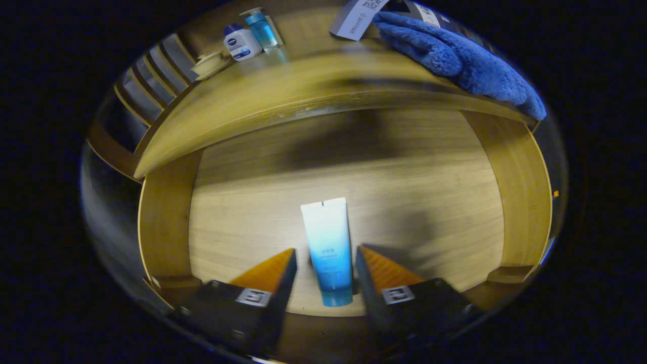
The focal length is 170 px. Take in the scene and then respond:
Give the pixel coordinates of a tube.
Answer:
[327,250]

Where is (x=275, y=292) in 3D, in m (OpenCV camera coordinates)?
(-0.028, 0.066, 0.071)

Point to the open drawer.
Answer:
[520,202]

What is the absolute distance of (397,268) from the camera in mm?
98

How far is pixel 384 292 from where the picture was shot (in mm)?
66

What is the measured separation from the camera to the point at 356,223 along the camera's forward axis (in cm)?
18.6

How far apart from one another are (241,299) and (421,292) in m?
0.091

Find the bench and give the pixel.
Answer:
(283, 96)

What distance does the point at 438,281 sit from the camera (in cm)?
6.3

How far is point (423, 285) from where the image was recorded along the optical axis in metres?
0.064

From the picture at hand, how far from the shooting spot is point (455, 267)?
0.139 m

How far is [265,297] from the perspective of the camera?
0.061m

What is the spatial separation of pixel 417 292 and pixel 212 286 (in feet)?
0.365

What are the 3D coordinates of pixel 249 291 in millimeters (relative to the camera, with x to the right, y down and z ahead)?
(-40, 62, 63)

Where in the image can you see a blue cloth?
[455,55]

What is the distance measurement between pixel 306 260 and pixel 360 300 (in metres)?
0.091

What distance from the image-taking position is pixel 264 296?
2.41 inches
